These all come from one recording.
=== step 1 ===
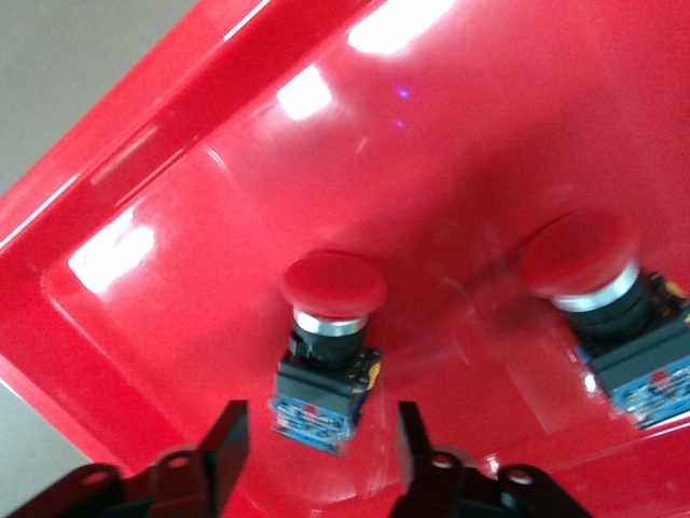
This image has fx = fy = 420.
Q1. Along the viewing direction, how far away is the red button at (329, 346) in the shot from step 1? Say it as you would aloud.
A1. Six inches

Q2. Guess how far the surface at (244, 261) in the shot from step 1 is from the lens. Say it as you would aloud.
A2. Seven inches

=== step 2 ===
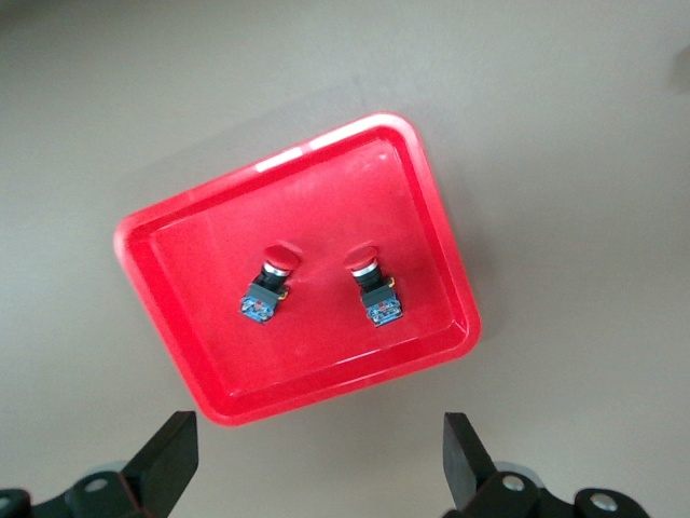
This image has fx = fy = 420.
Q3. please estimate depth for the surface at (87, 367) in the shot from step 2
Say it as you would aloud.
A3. Twenty inches

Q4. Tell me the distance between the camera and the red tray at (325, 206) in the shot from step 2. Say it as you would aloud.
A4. Seventeen inches

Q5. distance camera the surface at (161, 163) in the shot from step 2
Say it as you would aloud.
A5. Seventeen inches

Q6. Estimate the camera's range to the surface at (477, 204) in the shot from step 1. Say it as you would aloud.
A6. Six inches

